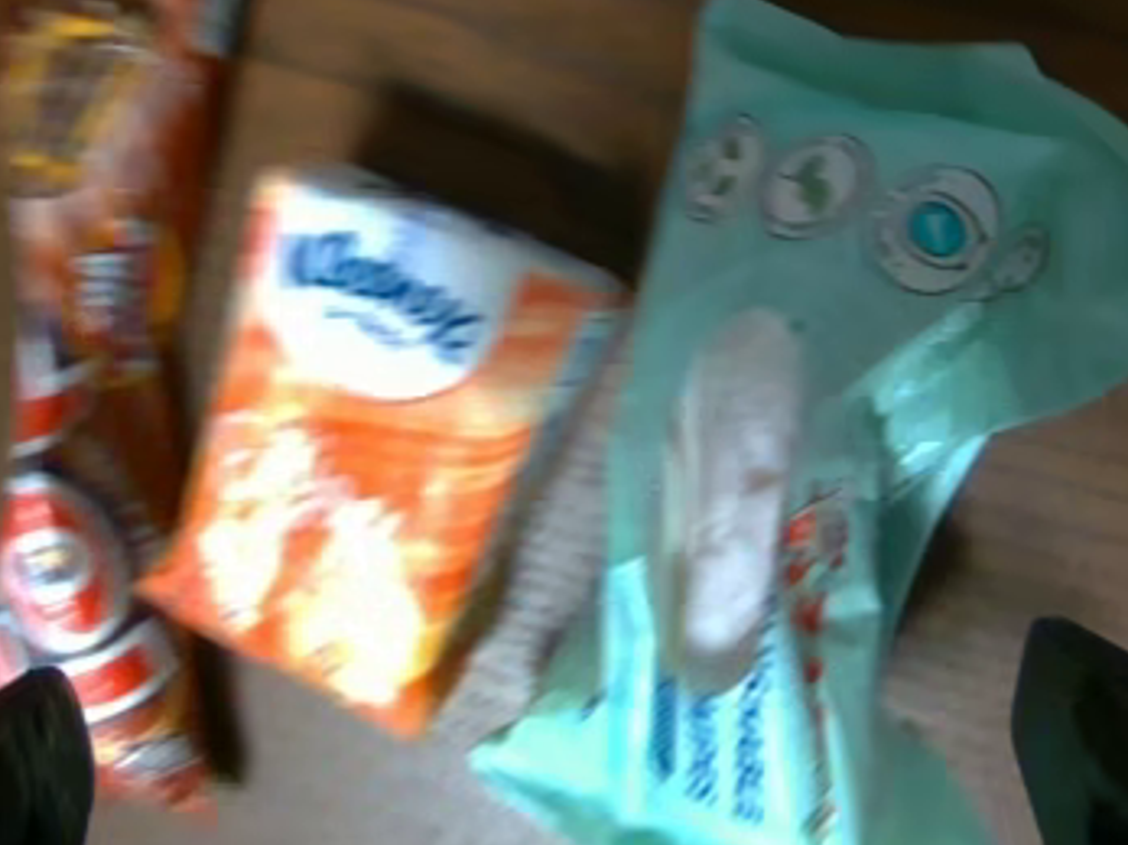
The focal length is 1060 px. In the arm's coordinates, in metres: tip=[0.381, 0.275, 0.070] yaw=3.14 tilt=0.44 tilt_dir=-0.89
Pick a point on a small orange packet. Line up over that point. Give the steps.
Small orange packet: pixel (417, 339)
Spot straight below the gripper: (613, 600)
Offset right in the picture ≈ -0.029 m
Offset up in the picture ≈ 0.032 m
Picture right, in the arm's axes = (cos(yaw), sin(yaw)) = (cos(3.14), sin(3.14)) = (-1.000, 0.002)
Picture up, in the arm's axes = (-sin(yaw), cos(yaw)) = (-0.002, -1.000)
Move = offset right × picture right + offset up × picture up = -0.029 × (-1.000, 0.002) + 0.032 × (-0.002, -1.000) = (0.029, -0.032) m
Goal = tip + move = (0.381, 0.275) + (0.029, -0.032) = (0.410, 0.243) m
Length of the move = √(0.029² + (-0.032)²) = 0.043 m
Lined up before moving (within 0.02 m)? 0.043 ≥ 0.02, so no
